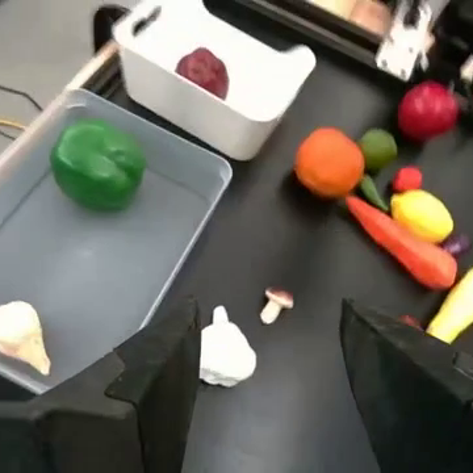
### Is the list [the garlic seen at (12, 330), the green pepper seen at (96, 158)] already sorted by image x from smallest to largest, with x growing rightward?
Yes

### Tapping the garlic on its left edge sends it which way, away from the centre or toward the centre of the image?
Toward the centre

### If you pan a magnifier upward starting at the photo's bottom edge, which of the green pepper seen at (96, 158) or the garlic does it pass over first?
The garlic

